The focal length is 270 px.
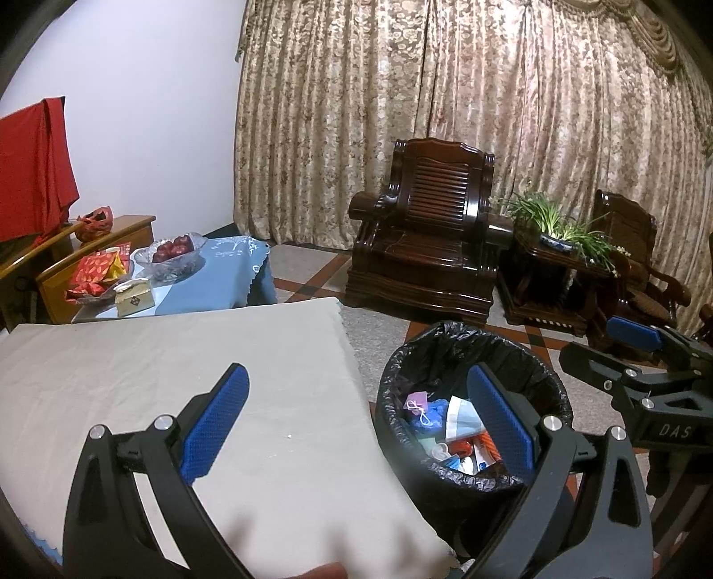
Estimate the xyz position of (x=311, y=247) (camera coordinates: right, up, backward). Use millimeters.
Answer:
(-422, 399, -2388)

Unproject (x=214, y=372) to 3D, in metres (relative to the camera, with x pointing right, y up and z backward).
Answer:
(-0.261, -0.143, -0.431)

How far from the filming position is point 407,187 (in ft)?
5.78

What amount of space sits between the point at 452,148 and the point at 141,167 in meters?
2.18

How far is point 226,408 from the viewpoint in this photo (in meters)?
0.09

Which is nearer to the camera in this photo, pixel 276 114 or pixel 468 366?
pixel 468 366

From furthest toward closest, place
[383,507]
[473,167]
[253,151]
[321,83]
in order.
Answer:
1. [253,151]
2. [321,83]
3. [473,167]
4. [383,507]

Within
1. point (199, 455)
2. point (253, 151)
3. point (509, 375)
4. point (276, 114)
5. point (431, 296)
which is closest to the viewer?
point (199, 455)

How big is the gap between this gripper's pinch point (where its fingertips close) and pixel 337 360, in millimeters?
372

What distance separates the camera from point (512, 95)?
1380 mm

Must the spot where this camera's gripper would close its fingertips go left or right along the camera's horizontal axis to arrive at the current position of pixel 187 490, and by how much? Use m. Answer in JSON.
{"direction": "left", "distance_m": 0.041}

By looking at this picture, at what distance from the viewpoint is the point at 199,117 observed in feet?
5.41

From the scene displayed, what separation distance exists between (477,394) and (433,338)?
1.360 ft

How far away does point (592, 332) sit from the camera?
128.7 centimetres

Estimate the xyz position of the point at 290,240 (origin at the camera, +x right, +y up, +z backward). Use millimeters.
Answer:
(-635, 479, -2439)

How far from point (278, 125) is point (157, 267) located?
6.239 ft

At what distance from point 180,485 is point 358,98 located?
232.3 cm

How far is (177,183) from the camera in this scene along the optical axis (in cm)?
169.5

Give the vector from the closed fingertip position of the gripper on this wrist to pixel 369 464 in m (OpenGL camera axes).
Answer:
(0.013, -0.193, -0.182)

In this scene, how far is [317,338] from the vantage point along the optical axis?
0.54 meters

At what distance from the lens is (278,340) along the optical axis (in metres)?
0.53

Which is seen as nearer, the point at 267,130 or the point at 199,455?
the point at 199,455

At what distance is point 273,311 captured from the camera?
0.61 m

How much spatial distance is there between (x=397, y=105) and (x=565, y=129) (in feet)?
4.22

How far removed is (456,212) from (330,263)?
1011 mm

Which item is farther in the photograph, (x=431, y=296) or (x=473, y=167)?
(x=473, y=167)

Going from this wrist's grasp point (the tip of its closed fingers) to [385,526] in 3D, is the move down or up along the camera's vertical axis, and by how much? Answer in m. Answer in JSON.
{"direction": "down", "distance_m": 0.240}
